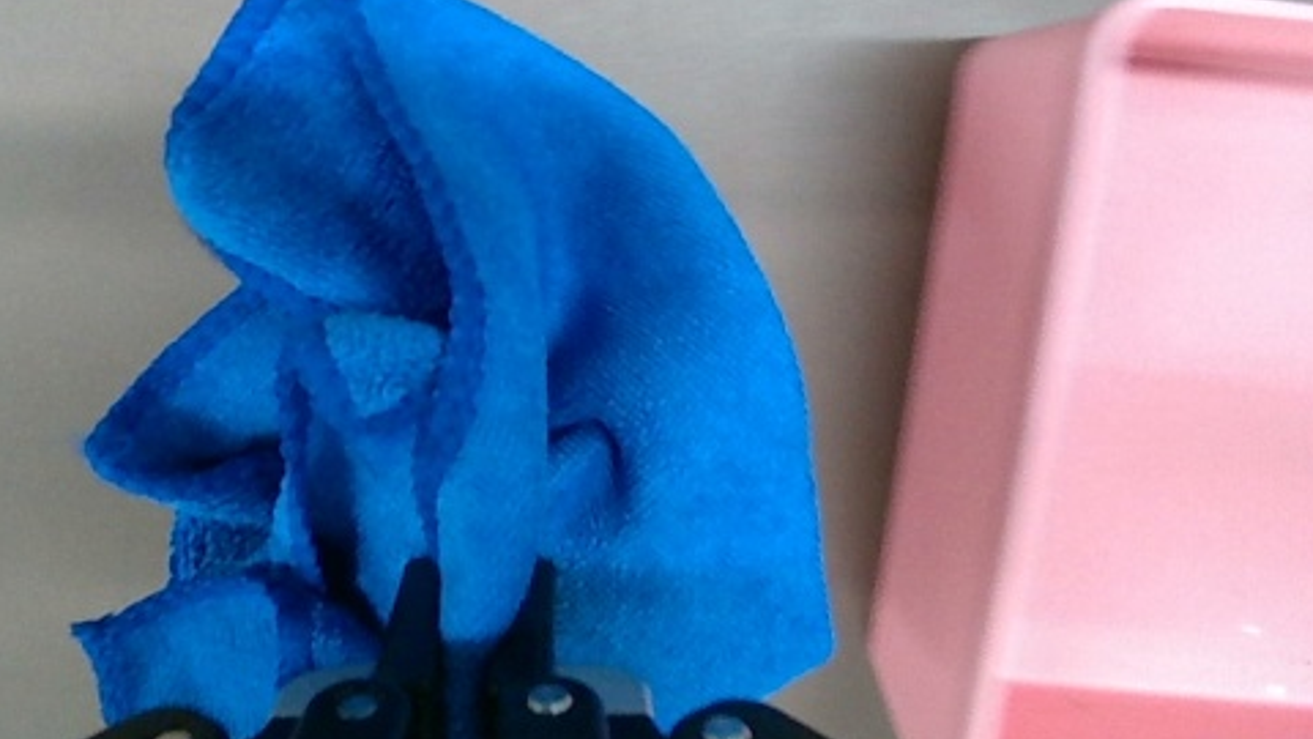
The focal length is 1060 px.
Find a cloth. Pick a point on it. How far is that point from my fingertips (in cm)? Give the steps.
Where the fingertips would meet: pixel (478, 617), depth ≈ 16.4 cm
Cloth: pixel (496, 348), depth ≈ 15.6 cm
Forward = object depth − fingertip depth = 15.6 − 16.4 = -0.8 cm
Right of the fingertips ≈ 0.3 cm
Down from the fingertips ≈ -4.2 cm
Total distance = √(forward² + right² + down²) = √((-0.8)² + 0.3² + (-4.2)²) = 4.3 cm
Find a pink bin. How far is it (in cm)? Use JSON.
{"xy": [1147, 625], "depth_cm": 36.7}
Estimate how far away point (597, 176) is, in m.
0.174
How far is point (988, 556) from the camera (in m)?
0.268
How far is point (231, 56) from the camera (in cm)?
17.6
